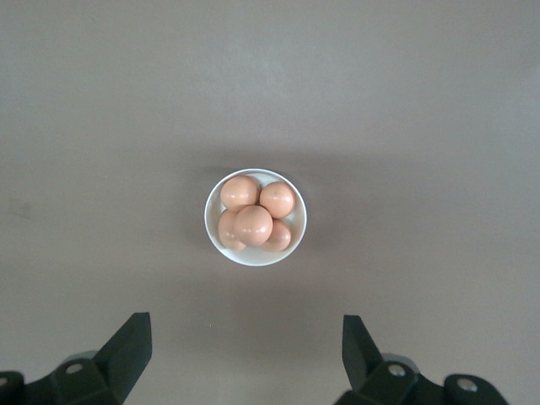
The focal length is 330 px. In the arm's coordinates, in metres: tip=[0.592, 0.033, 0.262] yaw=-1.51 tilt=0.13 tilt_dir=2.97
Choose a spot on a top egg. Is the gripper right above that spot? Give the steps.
Top egg: pixel (240, 191)
Spot straight below the gripper: (265, 213)
Error right in the picture ≈ -0.028 m
Error up in the picture ≈ 0.024 m
Picture right, in the arm's axes = (cos(yaw), sin(yaw)) = (cos(-1.51), sin(-1.51)) = (0.061, -0.998)
Picture up, in the arm's axes = (-sin(yaw), cos(yaw)) = (0.998, 0.061)
Move = error right × picture right + error up × picture up = -0.028 × (0.061, -0.998) + 0.024 × (0.998, 0.061) = (0.022, 0.029) m
Goal = tip + move = (0.592, 0.033) + (0.022, 0.029) = (0.614, 0.062) m
Length of the move = √(0.022² + 0.029²) = 0.036 m
Lined up (within 0.02 m)? 0.036 ≥ 0.02, so no
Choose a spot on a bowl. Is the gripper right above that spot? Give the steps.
Bowl: pixel (250, 256)
Spot straight below the gripper: (265, 213)
Error right in the picture ≈ -0.021 m
Error up in the picture ≈ -0.061 m
Picture right, in the arm's axes = (cos(yaw), sin(yaw)) = (cos(-1.51), sin(-1.51)) = (0.061, -0.998)
Picture up, in the arm's axes = (-sin(yaw), cos(yaw)) = (0.998, 0.061)
Move = error right × picture right + error up × picture up = -0.021 × (0.061, -0.998) + (-0.061) × (0.998, 0.061) = (-0.062, 0.017) m
Goal = tip + move = (0.592, 0.033) + (-0.062, 0.017) = (0.530, 0.050) m
Length of the move = √((-0.062)² + 0.017²) = 0.064 m
Lined up (within 0.02 m)? 0.064 ≥ 0.02, so no
